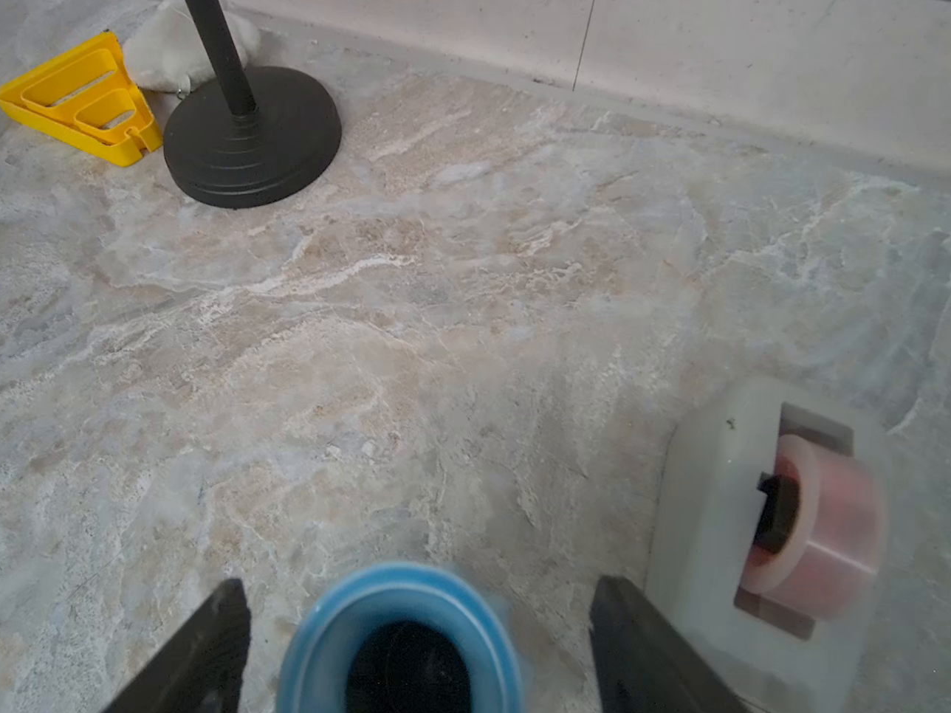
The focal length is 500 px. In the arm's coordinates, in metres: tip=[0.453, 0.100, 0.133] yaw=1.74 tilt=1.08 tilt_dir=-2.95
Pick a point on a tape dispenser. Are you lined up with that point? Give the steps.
Tape dispenser: at (754, 514)
Where the gripper would land if it went straight down: (438, 641)
Gap right in the picture ≈ 0.107 m
Gap up in the picture ≈ 0.031 m
Picture right, in the arm's axes = (cos(yaw), sin(yaw)) = (cos(1.74), sin(1.74)) = (-0.168, 0.986)
Picture up, in the arm's axes = (-sin(yaw), cos(yaw)) = (-0.986, -0.168)
Move = gap right × picture right + gap up × picture up = 0.107 × (-0.168, 0.986) + 0.031 × (-0.986, -0.168) = (-0.049, 0.100) m
Goal = tip + move = (0.453, 0.100) + (-0.049, 0.100) = (0.404, 0.200) m
Distance to move = √((-0.049)² + 0.100²) = 0.111 m
Lined up (within 0.02 m)? 0.111 ≥ 0.02, so no
